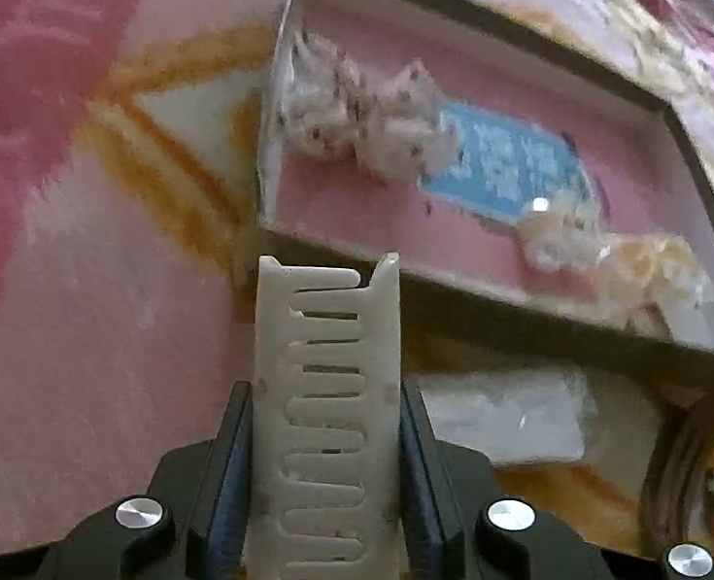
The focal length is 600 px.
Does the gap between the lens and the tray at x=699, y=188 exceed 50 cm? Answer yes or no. No
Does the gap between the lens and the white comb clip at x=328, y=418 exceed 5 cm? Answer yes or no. Yes
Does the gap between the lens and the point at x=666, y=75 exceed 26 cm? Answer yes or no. Yes
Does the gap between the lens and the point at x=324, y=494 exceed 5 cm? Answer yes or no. Yes
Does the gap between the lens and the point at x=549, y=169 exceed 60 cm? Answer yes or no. No
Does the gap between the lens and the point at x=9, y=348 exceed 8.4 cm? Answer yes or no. Yes
